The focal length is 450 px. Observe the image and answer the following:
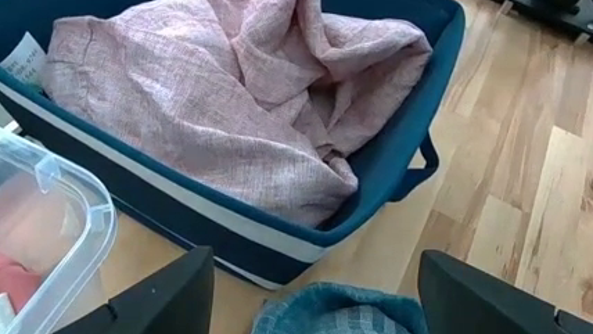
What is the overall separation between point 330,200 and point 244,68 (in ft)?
0.386

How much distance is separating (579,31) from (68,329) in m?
0.740

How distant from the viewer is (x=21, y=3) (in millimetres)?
314

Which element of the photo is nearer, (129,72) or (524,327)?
(524,327)

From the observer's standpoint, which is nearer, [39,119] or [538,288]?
[39,119]

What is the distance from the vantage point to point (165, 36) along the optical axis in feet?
0.909

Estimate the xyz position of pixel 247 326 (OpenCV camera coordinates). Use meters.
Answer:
(-0.037, 0.118, 0.324)

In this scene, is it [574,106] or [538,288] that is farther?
[574,106]

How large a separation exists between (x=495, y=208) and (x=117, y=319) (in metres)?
0.431

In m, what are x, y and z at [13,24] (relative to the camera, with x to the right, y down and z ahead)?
(-0.199, -0.100, 0.311)

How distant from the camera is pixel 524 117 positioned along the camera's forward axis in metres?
0.531

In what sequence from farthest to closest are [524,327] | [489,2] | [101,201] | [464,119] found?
[489,2] → [464,119] → [101,201] → [524,327]

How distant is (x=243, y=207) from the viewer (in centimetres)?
23.5

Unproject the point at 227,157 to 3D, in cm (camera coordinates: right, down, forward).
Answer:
(-4.3, -0.6, 27.6)

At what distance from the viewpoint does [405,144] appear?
0.973 feet

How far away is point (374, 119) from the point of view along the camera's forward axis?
39.7cm

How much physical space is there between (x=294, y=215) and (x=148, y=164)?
0.300ft

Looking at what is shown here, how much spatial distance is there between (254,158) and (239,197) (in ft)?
0.086

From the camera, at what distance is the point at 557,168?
48.7cm

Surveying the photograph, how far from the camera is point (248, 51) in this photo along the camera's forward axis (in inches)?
12.88

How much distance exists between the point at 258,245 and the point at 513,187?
311 mm

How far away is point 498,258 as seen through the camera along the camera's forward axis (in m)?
0.402

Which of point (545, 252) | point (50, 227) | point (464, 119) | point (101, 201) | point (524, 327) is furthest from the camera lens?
point (464, 119)
